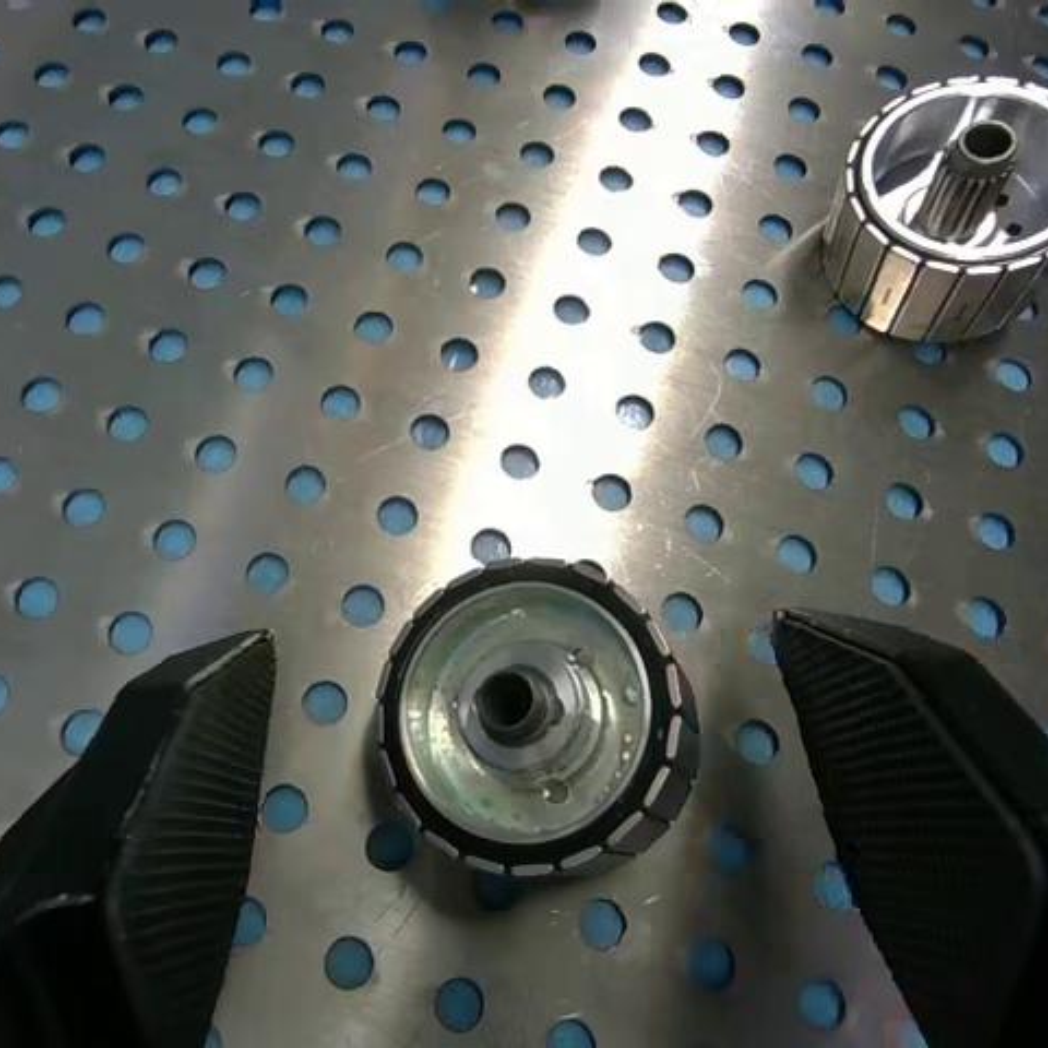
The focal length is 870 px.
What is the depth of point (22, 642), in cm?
12.7
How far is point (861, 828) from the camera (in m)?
0.085
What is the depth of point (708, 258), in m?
0.155
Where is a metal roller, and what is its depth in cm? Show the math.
Position in the image: (977, 175)
Edge pixels: (864, 126), (1042, 274)
Size in the image = sqrt((1042 - 864)^2 + (274 - 126)^2) = 231 px
Physical size ≈ 3.6 cm
Distance = focal length * physical size / size in the image = 870 * 3.6 / 231 = 13.6 cm
